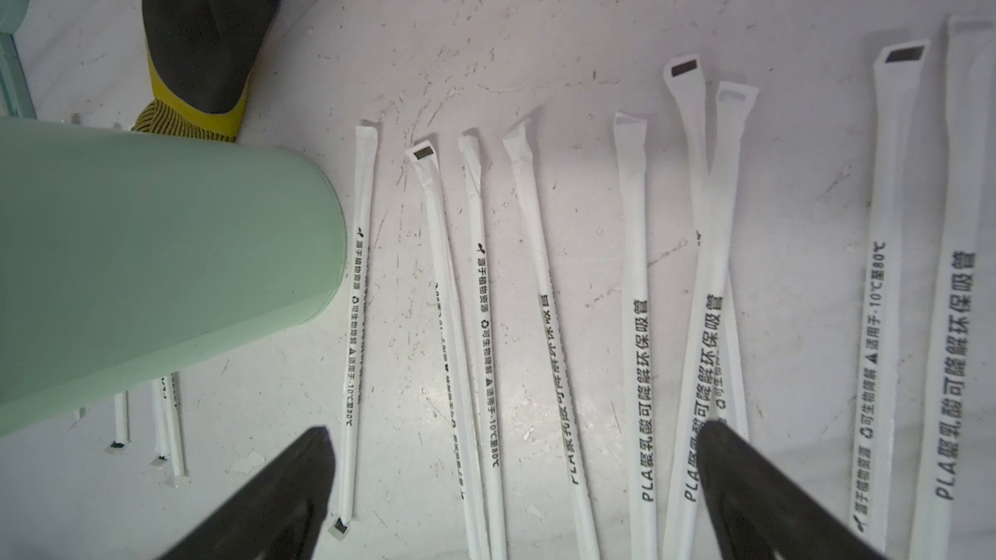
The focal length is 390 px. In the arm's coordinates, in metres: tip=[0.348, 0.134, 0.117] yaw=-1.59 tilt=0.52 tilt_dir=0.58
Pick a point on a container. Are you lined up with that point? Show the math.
Container: pixel (146, 258)
Going straight down, the gripper lands at: (575, 328)
Offset right in the image ≈ -0.136 m
Offset up in the image ≈ 0.037 m
Image right, in the arm's axes = (cos(yaw), sin(yaw)) = (cos(-1.59), sin(-1.59)) = (-0.019, -1.000)
Image up, in the arm's axes = (-sin(yaw), cos(yaw)) = (1.000, -0.019)
Move = offset right × image right + offset up × image up = -0.136 × (-0.019, -1.000) + 0.037 × (1.000, -0.019) = (0.040, 0.135) m
New position = tip + move = (0.348, 0.134) + (0.040, 0.135) = (0.388, 0.269) m
Length of the move = √(0.040² + 0.135²) = 0.141 m
Lined up (within 0.02 m)? 0.141 ≥ 0.02, so no
